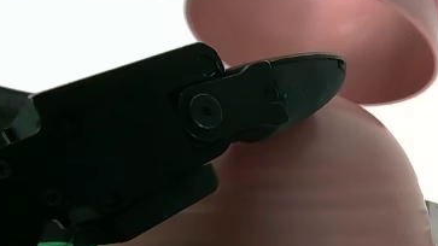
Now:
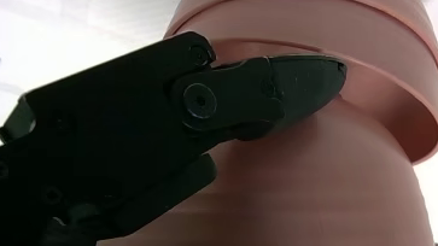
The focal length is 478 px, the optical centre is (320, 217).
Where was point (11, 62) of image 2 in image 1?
out of view
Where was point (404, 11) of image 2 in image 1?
out of view
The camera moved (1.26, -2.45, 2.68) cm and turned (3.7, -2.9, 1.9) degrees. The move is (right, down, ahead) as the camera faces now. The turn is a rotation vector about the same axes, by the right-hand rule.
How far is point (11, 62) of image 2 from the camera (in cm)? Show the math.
In image 1: out of view, so can't triangulate
Estimated depth: about 29.3 cm
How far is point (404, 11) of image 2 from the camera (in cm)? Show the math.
In image 1: out of view, so can't triangulate
Estimated depth: about 16.1 cm
